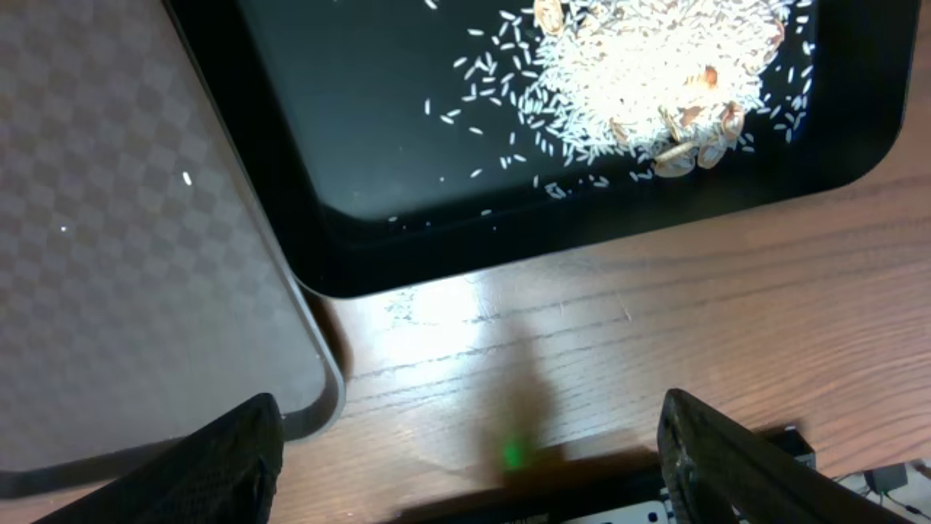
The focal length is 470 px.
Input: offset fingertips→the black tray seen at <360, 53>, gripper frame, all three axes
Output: left 4.8 cm, up 6.8 cm and forward 16.5 cm
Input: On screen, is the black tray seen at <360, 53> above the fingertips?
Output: yes
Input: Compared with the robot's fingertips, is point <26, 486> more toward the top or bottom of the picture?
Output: bottom
